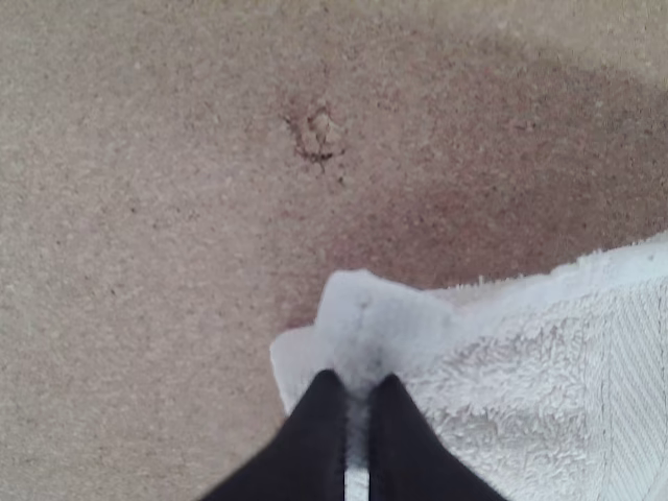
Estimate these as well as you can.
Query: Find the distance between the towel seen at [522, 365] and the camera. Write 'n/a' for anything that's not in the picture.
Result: Its depth is about 144 millimeters.
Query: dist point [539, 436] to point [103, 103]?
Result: Best guess: 148 millimeters.
